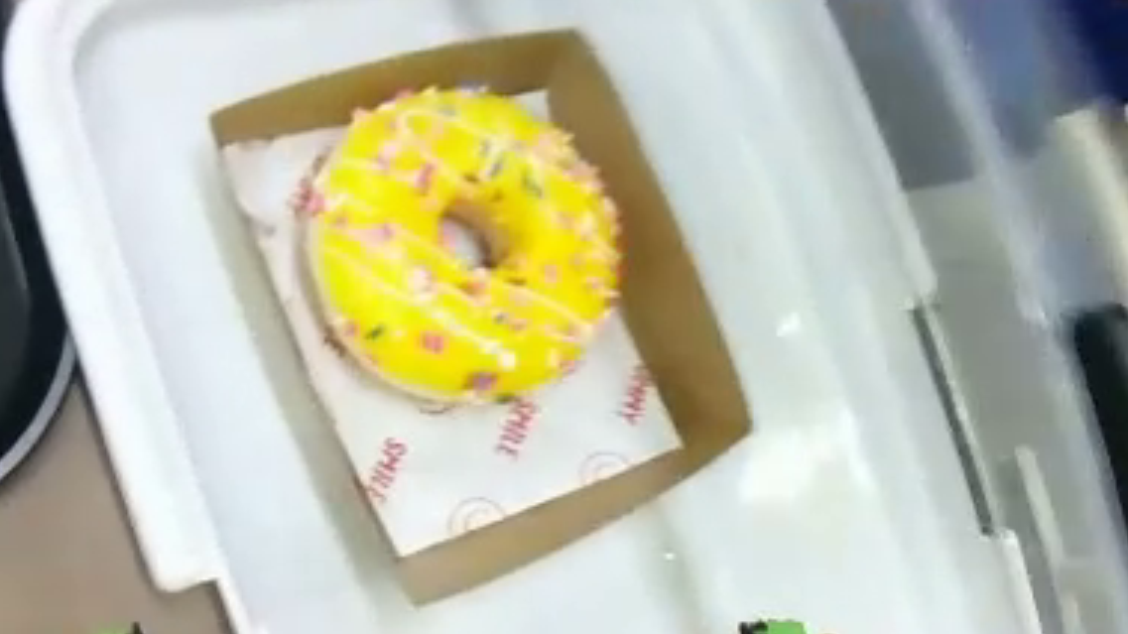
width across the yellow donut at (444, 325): 9 cm
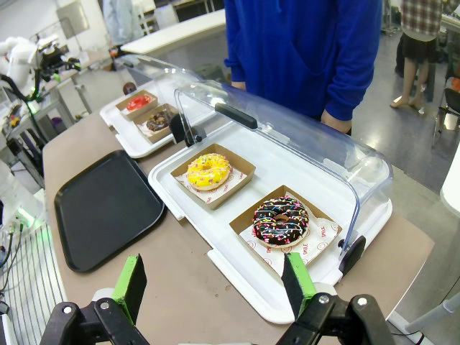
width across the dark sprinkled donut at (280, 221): 9 cm
